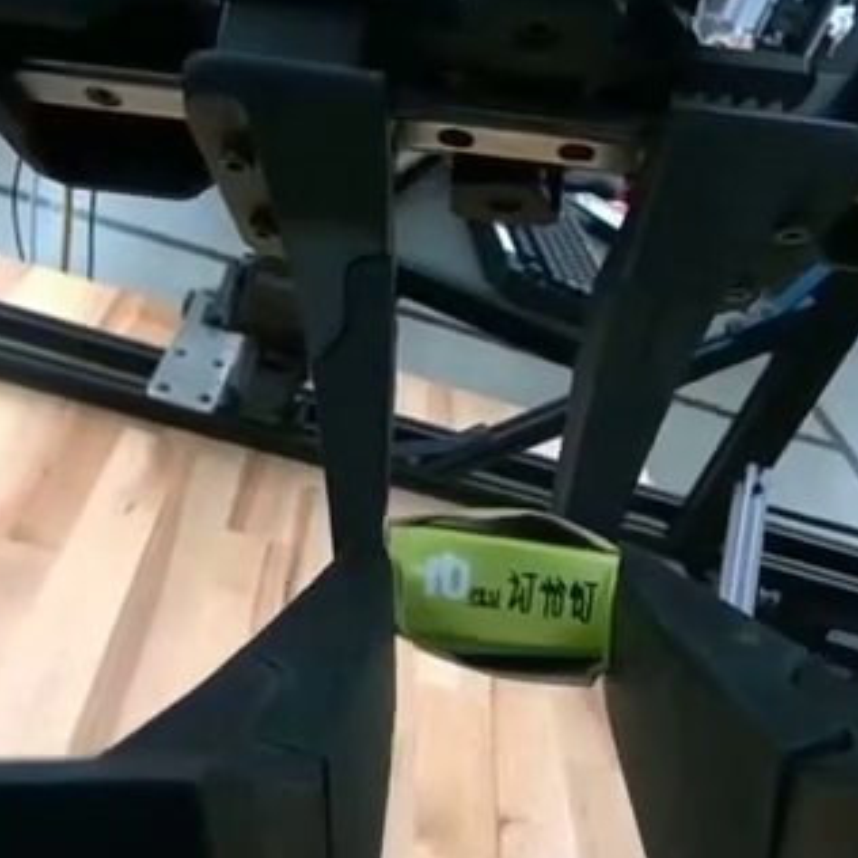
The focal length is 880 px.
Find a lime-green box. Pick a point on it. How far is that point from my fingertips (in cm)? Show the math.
Where the fingertips would meet: pixel (501, 581), depth ≈ 11.0 cm
Lime-green box: pixel (509, 590), depth ≈ 9.2 cm
Forward = object depth − fingertip depth = 9.2 − 11.0 = -1.8 cm
Right of the fingertips ≈ -0.1 cm
Down from the fingertips ≈ -0.2 cm
Distance = √(forward² + right² + down²) = √((-1.8)² + (-0.1)² + (-0.2)²) = 1.8 cm
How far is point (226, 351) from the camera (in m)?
0.696
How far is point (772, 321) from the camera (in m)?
0.628
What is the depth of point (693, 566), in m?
0.725
